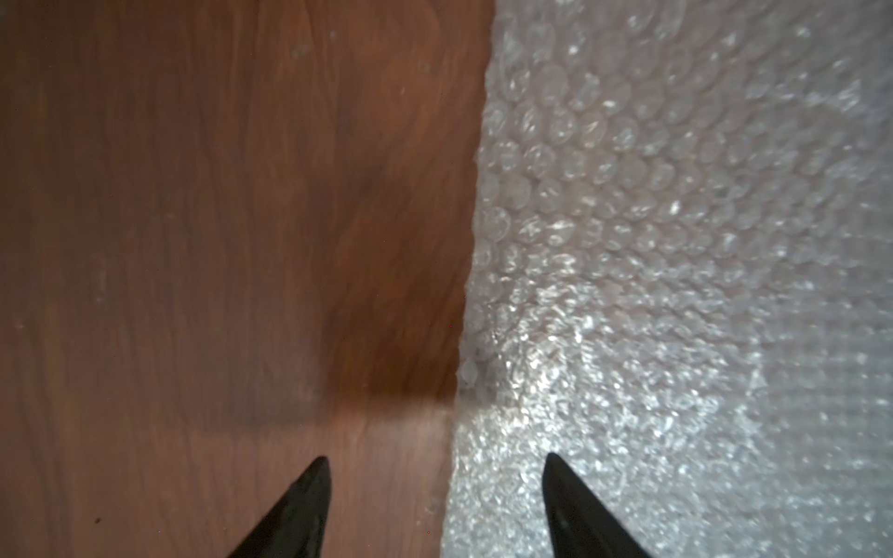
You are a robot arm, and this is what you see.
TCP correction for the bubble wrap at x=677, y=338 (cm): right 8.3, up 2.3
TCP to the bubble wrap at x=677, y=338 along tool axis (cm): 2.8
